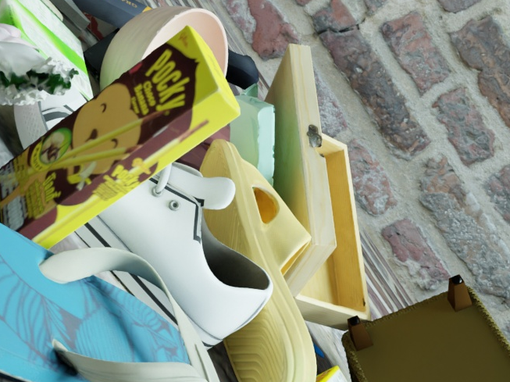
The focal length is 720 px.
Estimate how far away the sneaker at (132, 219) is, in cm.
52.0
